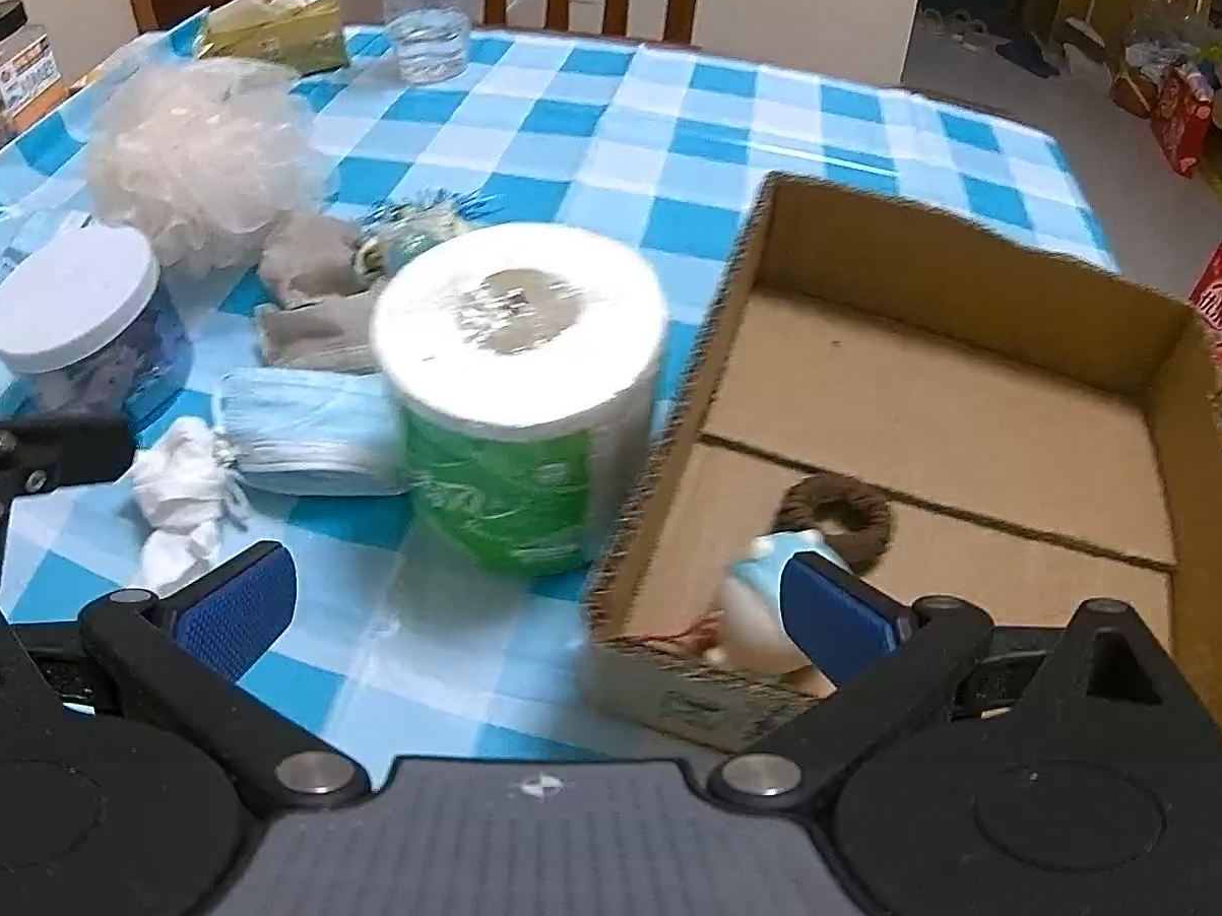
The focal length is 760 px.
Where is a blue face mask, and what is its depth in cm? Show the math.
Position in the image: (299, 432)
Edge pixels: (310, 371), (310, 495)
Apparent size = 495 - 371 = 124 px
True size ≈ 5.5 cm
Depth = focal length * true size / apparent size = 760 * 5.5 / 124 = 33.7 cm
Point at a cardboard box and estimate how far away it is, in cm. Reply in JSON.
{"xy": [1037, 421], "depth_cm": 32.6}
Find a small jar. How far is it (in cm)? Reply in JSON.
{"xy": [84, 321], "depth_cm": 30.7}
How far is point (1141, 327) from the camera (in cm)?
31.0
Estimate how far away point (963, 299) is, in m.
0.35
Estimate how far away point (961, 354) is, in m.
0.36
